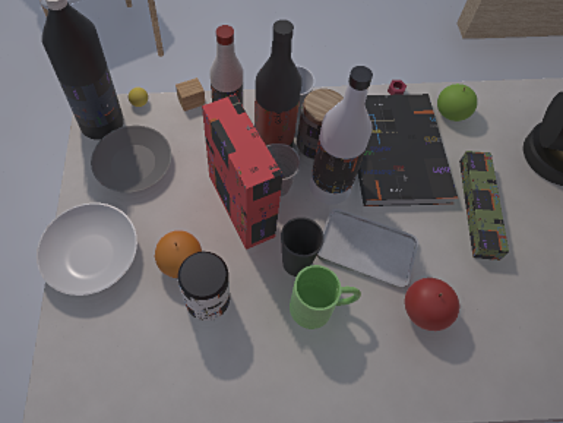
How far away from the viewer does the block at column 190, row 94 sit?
~99.7 cm

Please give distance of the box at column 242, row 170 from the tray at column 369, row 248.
~30.0 cm

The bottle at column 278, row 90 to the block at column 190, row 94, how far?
~25.5 cm

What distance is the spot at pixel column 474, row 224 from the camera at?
~92.3 cm

